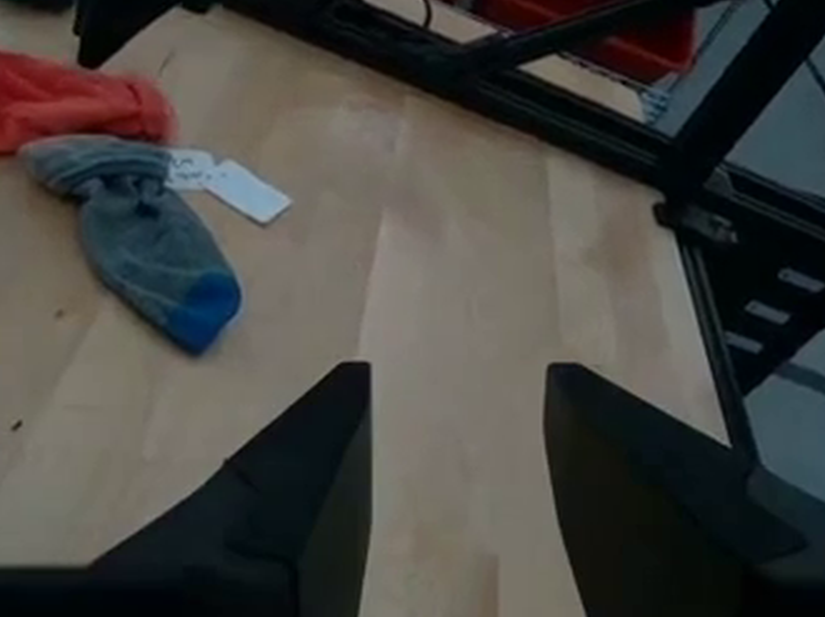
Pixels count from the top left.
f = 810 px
Q1. L/R offset to the dark grey garment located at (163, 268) from the tips, in mm? Count left as positive.
A1. 124

Q2. Tell me whether the white tag located at (236, 183) is left or right of the end effector.
A2. left

Q3. What is the distance between the camera and the dark grey garment, in mm?
A3. 406

